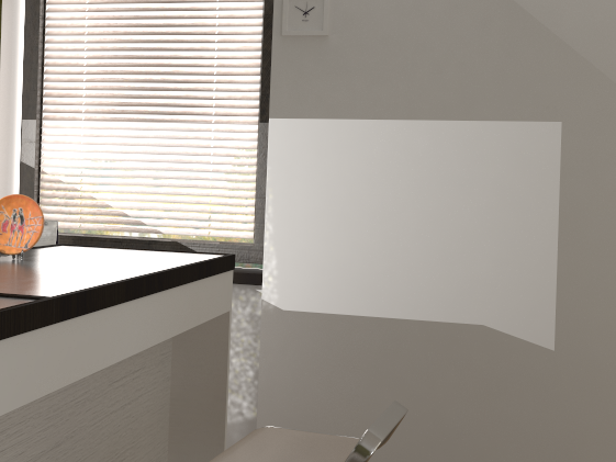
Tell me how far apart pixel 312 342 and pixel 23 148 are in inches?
63.5

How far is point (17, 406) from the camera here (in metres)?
1.80

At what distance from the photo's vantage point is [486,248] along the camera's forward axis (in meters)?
3.73

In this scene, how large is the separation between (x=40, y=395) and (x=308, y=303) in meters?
2.04

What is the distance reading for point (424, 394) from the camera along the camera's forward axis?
3.79 m

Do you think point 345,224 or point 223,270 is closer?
point 223,270

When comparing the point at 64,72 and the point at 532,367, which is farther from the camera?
the point at 64,72

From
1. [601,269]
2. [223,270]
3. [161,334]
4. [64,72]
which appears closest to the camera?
[161,334]

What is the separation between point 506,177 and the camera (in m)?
3.71

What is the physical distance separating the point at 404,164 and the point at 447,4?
62cm

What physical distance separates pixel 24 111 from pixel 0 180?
1.13ft

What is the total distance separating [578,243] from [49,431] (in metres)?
2.11

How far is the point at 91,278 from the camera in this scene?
2.39m

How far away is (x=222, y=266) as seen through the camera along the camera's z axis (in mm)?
3210

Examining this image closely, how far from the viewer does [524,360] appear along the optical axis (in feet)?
12.2

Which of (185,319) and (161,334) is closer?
(161,334)

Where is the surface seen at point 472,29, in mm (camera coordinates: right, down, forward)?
(611, -756, 3711)

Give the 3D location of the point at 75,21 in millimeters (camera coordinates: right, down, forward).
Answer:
(-3234, -2922, 13272)

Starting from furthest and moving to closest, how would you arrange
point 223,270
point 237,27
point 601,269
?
point 237,27 > point 601,269 > point 223,270

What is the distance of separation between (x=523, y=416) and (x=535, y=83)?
48.6 inches

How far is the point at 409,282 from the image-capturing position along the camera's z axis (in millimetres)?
3788

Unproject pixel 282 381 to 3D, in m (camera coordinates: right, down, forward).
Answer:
(-0.10, 0.60, 3.89)

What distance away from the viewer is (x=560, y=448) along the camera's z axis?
3.71m
